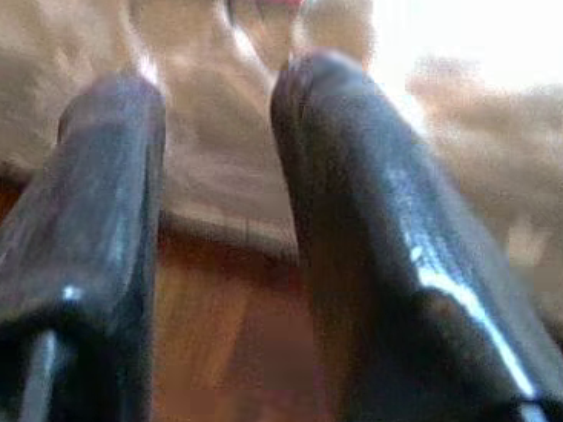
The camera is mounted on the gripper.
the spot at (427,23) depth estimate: 32.6 centimeters
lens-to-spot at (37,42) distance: 35.0 centimeters
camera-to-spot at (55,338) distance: 6.6 centimeters
